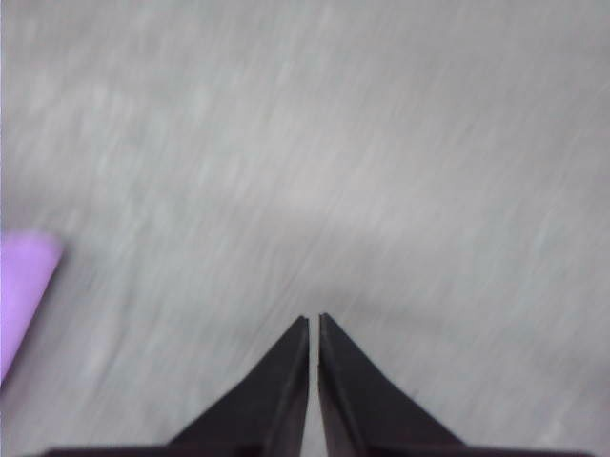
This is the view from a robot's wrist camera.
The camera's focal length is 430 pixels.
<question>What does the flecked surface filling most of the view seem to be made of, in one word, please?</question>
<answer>Fabric</answer>
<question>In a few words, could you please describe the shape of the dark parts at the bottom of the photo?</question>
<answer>Tapered, with pointed tips</answer>
<question>Determine the distance from the spot at pixel (306, 327) to the point near (20, 287). Report lengths in millimetres.</question>
<answer>~278 mm</answer>
<question>which one is more distant the point near (20, 287) or the spot at pixel (542, 263)</question>
<answer>The spot at pixel (542, 263)</answer>
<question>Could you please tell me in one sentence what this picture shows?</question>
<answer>It shows a blurry, close view of a grey surface with rows of pale flecks, with part of a purple object at the left edge and the dark tips of a gripper at the bottom.</answer>
